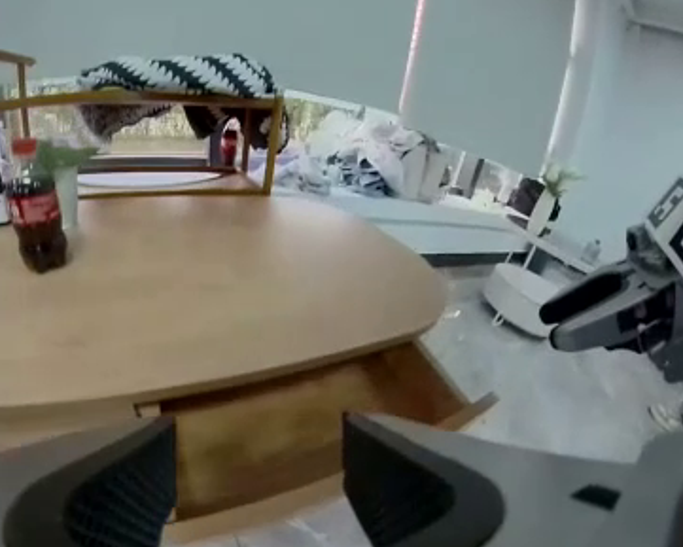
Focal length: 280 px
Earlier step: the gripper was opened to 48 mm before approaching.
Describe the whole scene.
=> A gripper's two dark fingers are in front of a light wooden table with an open, empty-looking drawer. A cola bottle stands on the table, and a wooden-framed chair with a black and white patterned cloth over it is behind. Another robot gripper is visible on the right, above a pale grey floor.
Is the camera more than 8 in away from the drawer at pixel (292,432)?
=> yes
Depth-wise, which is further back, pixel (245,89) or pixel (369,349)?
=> pixel (245,89)
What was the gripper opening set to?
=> 48 mm
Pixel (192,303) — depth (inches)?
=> 10.6
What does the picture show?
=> It shows a robot gripper's view of a wooden table with an open drawer in a bright room.
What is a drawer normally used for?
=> It is used for storing things out of the way.
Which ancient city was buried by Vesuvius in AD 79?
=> Pompeii
